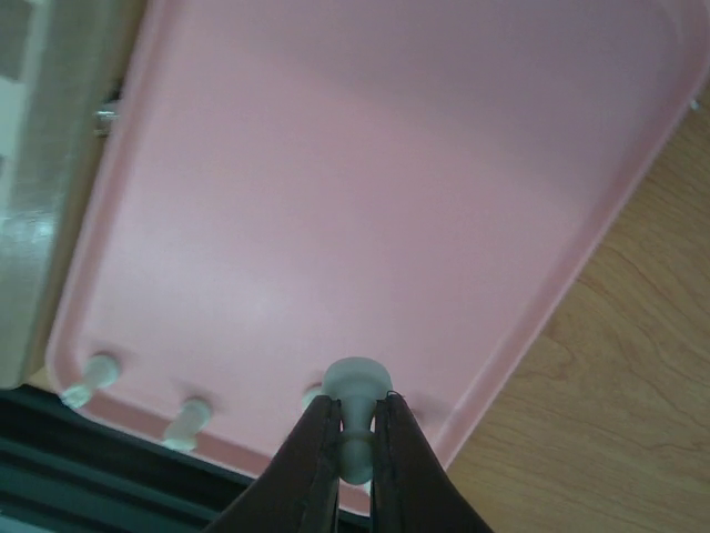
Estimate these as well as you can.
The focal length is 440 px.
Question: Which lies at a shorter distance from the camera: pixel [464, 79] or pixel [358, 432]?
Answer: Pixel [358, 432].

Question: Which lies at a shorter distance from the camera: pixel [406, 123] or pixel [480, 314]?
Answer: Pixel [406, 123].

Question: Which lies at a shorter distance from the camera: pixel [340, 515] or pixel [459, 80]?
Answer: Pixel [459, 80].

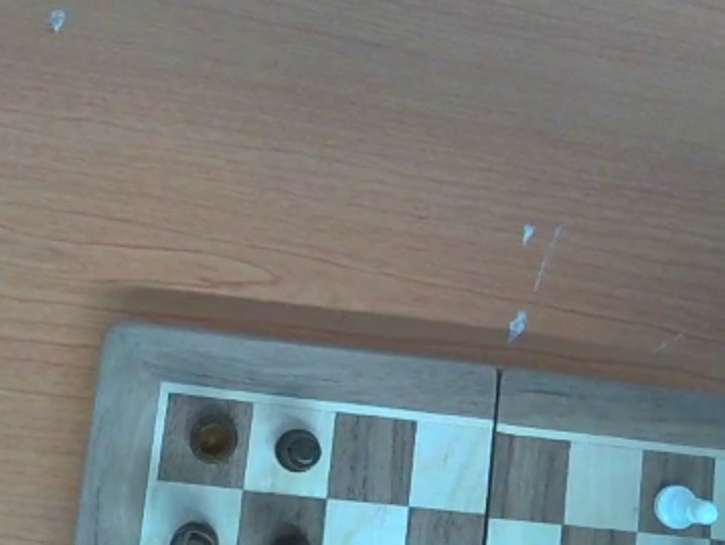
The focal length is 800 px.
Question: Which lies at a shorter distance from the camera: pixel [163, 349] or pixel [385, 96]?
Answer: Pixel [163, 349].

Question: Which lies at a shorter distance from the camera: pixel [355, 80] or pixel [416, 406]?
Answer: Pixel [416, 406].

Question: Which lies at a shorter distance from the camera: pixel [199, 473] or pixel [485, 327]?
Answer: Pixel [199, 473].

